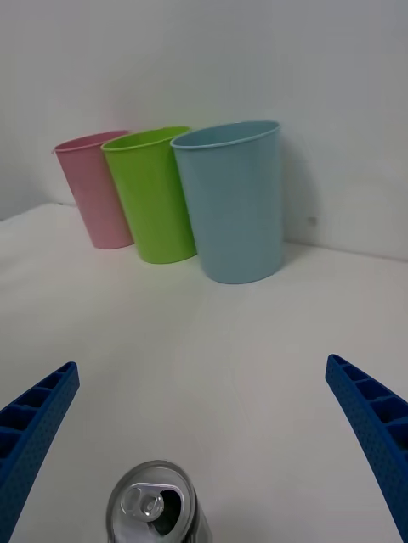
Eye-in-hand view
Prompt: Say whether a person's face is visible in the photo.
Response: no

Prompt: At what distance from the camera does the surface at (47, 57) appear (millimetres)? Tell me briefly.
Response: It's roughly 784 millimeters from the lens.

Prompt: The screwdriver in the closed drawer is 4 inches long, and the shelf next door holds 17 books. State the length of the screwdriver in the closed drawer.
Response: 4 inches

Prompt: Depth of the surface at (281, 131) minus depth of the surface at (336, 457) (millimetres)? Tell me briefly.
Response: 250 millimeters farther.

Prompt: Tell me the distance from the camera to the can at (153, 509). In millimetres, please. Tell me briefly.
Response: The can at (153, 509) sits about 187 millimeters away.

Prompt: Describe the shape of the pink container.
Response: a tapered cylinder, wider at the top

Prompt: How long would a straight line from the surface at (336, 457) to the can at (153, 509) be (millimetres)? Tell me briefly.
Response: It comes to 180 millimeters.

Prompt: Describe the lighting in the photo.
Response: soft and somewhat dim

